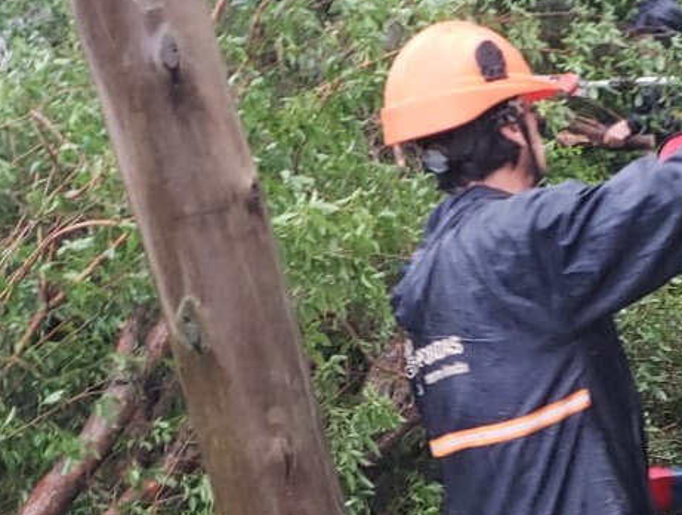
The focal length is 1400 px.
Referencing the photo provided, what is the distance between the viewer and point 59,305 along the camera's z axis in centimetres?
420

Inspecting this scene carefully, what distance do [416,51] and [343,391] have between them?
5.58 ft

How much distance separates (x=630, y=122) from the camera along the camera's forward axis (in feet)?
13.1

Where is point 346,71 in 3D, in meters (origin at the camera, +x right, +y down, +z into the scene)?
(0.02, -0.56, 4.26)

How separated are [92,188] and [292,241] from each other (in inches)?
27.7

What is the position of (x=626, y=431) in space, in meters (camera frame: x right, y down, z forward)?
(0.54, 0.33, 2.61)

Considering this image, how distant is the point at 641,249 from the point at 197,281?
0.75 meters

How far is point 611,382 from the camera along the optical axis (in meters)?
2.60

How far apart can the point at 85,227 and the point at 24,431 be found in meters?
0.63

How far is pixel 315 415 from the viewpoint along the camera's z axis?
251cm

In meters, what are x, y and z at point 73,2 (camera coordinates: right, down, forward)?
(-0.44, -0.42, 2.36)

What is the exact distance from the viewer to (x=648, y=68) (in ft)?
15.6

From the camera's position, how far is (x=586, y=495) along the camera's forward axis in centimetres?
253

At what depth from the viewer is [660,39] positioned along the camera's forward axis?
4870mm

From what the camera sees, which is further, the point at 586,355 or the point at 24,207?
the point at 24,207

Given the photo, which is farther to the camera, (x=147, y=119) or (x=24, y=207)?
(x=24, y=207)

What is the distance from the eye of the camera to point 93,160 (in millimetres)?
3917

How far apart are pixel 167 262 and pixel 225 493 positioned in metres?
0.43

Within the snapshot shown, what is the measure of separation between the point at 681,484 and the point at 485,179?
1169 millimetres

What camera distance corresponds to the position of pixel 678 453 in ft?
15.1
